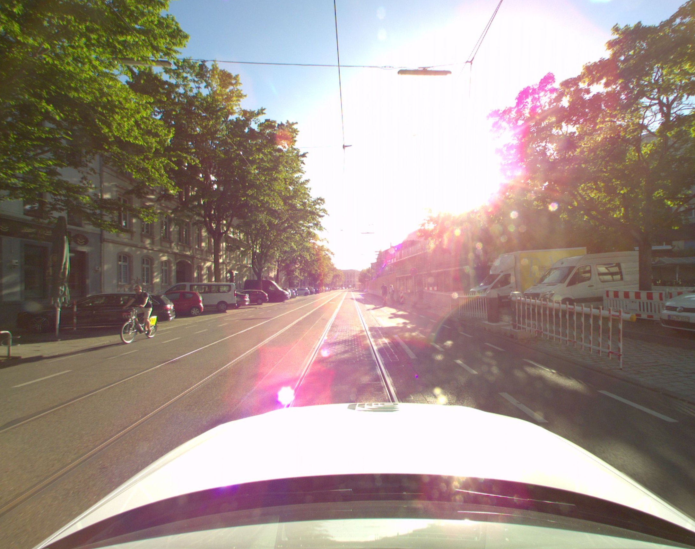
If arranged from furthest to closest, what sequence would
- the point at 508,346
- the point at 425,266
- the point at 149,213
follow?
the point at 425,266
the point at 149,213
the point at 508,346

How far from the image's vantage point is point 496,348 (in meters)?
7.50

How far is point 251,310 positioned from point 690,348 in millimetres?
22827

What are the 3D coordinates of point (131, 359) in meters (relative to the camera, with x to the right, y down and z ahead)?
(-4.77, 1.89, 7.24)

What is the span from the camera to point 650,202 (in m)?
10.2

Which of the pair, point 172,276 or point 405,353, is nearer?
point 405,353

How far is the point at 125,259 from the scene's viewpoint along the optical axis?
21.6 meters

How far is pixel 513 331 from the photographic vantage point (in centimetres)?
887

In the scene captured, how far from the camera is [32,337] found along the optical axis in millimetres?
11327

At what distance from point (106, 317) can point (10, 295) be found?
17.3ft

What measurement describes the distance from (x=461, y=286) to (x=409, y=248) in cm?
2893

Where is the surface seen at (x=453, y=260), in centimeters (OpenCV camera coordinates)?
(1245, -163, 3545)

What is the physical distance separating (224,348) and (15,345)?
674cm

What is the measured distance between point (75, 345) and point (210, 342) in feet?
13.8

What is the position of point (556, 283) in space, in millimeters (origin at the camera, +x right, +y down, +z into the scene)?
(8807, 375, 12470)

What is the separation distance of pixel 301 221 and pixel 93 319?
2260 cm

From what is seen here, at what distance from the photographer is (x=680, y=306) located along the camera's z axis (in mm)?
7121

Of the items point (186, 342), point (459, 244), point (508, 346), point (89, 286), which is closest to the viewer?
point (508, 346)

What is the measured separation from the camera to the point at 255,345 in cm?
855

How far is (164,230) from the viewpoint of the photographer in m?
26.3

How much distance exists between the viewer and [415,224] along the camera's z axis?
86.7 feet

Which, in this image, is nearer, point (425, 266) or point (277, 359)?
point (277, 359)

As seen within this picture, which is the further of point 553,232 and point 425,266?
point 425,266
